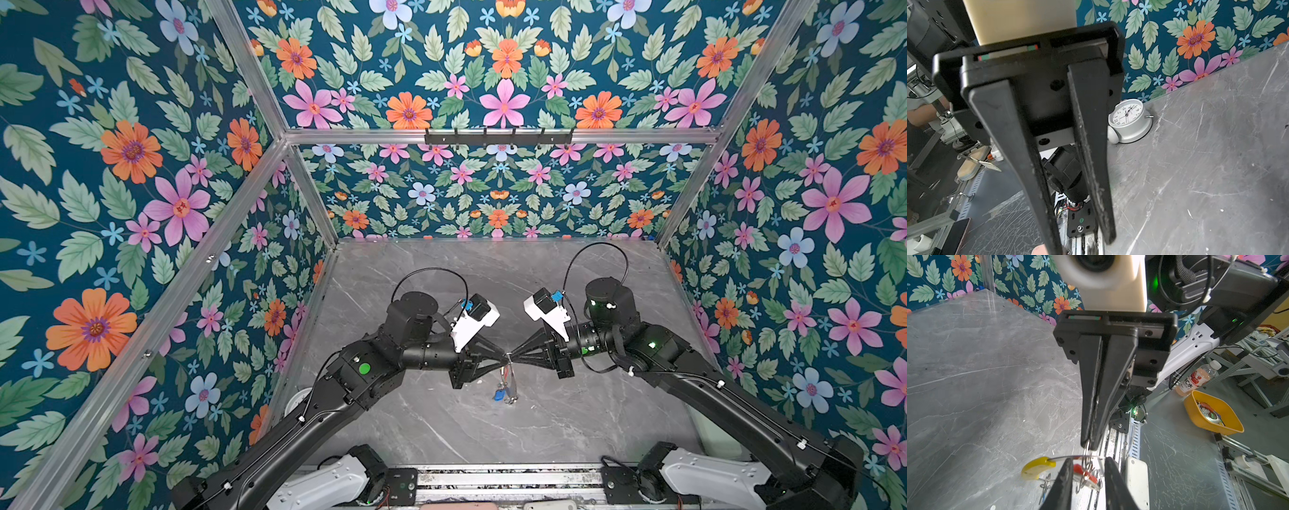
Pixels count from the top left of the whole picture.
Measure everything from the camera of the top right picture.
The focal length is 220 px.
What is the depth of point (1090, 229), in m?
0.46
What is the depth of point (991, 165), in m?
0.80
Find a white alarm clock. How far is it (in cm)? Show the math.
Location: (1130, 119)
Edge pixels: (1130, 99), (1130, 143)
Apparent size = 143 − 99 = 44 px
Actual size ≈ 12.1 cm
Distance from the camera = focal length × actual size / apparent size = 220 × 12.1 / 44 = 60.5 cm
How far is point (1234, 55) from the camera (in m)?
0.65
